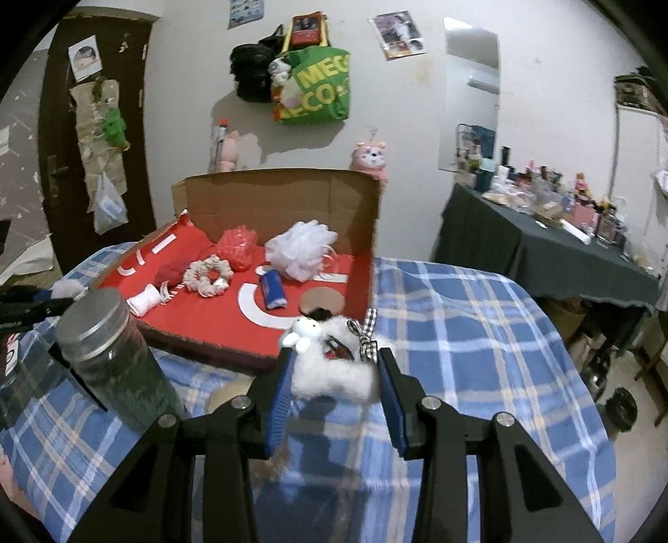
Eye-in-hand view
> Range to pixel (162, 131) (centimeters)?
Maybe 106.9 centimeters.
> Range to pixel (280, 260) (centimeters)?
Maybe 33.1 centimeters.
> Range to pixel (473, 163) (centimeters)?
Maybe 96.4 centimeters.
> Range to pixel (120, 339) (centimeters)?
Maybe 10.5 centimeters.
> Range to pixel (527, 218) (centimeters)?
Maybe 69.5 centimeters.
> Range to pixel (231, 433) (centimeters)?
Maybe 6.2 centimeters.
